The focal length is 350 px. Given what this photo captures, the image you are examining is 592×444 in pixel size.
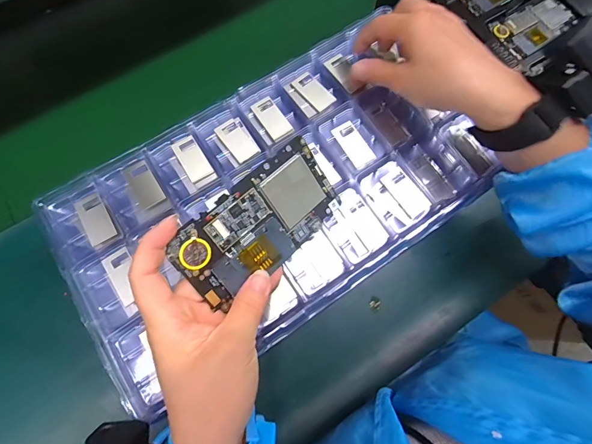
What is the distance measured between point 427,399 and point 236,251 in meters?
0.17

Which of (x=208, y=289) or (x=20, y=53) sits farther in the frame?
(x=20, y=53)

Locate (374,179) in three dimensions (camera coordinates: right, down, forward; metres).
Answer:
(0.070, -0.039, 0.313)

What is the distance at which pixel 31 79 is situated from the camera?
586mm

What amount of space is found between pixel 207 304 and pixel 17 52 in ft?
2.03

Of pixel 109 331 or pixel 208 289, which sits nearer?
pixel 208 289

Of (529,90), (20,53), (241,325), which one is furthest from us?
(20,53)

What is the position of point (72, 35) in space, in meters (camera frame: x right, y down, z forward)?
(-0.388, -0.323, 0.573)

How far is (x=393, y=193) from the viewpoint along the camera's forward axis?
31.0 cm

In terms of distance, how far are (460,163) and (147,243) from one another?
0.27 metres

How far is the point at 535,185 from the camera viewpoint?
0.27 meters

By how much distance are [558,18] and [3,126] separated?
93.4 centimetres

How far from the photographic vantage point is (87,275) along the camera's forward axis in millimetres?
284

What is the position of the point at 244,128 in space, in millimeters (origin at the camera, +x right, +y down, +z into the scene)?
(-48, -88, 321)

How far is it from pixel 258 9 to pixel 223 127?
0.36 m

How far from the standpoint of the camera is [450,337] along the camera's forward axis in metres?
0.38

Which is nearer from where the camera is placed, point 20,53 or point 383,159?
point 383,159

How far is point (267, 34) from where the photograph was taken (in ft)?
1.86

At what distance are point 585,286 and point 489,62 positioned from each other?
19.8 cm

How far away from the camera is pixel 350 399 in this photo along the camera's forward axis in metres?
0.37

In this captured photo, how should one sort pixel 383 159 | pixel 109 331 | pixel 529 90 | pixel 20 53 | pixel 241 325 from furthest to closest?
pixel 20 53 > pixel 383 159 > pixel 109 331 > pixel 529 90 > pixel 241 325

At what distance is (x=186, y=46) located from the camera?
0.61m

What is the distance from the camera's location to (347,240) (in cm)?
30.0
